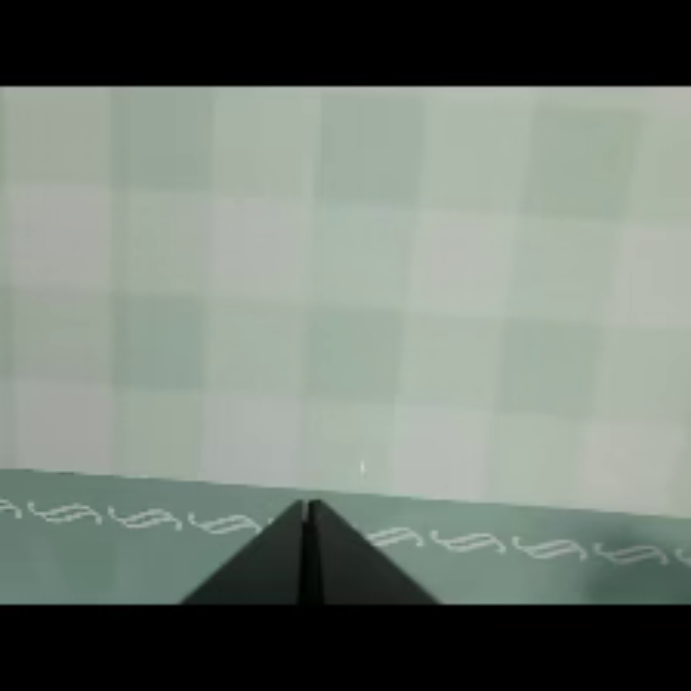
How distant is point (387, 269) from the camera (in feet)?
0.990

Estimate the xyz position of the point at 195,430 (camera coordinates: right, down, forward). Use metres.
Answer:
(-0.047, 0.021, 0.322)

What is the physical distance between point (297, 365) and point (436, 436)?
2.78 inches

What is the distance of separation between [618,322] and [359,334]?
0.365ft

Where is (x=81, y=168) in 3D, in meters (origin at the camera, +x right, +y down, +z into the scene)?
(-0.091, -0.090, 0.295)

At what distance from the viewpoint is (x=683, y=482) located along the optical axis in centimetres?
32.1

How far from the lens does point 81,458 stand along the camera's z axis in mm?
326

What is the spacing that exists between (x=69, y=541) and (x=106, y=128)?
0.188m

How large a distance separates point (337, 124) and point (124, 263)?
107 millimetres

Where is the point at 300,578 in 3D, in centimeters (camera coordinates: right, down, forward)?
(0.0, 4.6, 16.6)

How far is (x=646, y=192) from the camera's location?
291mm

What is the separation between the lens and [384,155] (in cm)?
29.0

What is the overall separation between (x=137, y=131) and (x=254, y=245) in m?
0.066

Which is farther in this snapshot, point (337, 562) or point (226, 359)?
point (226, 359)

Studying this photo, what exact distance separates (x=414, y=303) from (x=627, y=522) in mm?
143

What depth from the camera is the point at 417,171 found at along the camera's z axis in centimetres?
29.1

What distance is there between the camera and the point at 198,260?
30.3 centimetres

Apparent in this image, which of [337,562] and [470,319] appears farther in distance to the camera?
[470,319]

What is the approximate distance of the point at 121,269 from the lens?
0.305 metres

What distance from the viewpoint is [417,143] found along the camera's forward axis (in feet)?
0.946
